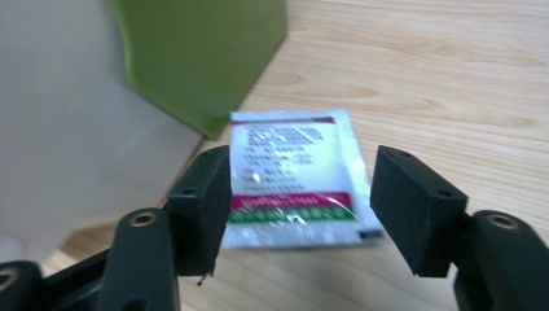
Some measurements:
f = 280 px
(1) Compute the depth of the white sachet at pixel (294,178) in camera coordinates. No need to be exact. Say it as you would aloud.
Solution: Fourteen centimetres.
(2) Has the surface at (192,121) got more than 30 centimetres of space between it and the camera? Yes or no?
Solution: No.
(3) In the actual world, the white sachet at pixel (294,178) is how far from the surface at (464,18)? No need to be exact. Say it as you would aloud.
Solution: Twenty centimetres.
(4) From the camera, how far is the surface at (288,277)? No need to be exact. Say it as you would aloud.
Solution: Twelve centimetres.
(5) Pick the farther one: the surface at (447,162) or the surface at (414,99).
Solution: The surface at (414,99).
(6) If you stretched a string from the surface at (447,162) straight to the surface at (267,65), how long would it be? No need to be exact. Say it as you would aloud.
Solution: Thirteen centimetres.
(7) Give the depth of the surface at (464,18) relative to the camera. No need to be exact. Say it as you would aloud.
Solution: Twenty-two centimetres.
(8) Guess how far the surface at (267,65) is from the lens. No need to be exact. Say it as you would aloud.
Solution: Twenty centimetres.
